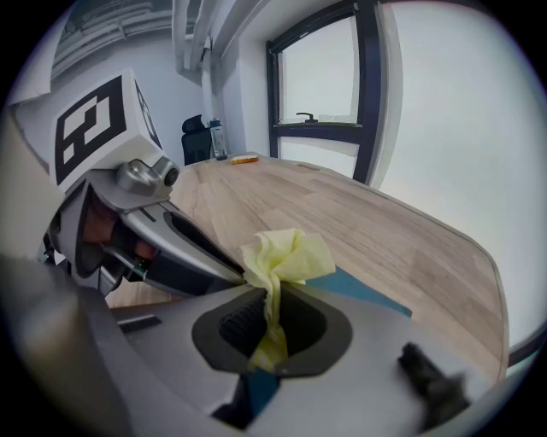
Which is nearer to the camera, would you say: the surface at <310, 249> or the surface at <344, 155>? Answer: Closer: the surface at <310, 249>
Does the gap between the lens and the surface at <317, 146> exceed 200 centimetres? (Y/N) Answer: N
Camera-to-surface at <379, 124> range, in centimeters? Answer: 41.7 centimetres.
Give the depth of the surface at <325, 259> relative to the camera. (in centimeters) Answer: That's 10.3 centimetres.
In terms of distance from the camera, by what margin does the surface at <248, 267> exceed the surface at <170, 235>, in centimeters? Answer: That's about 3.1 centimetres.
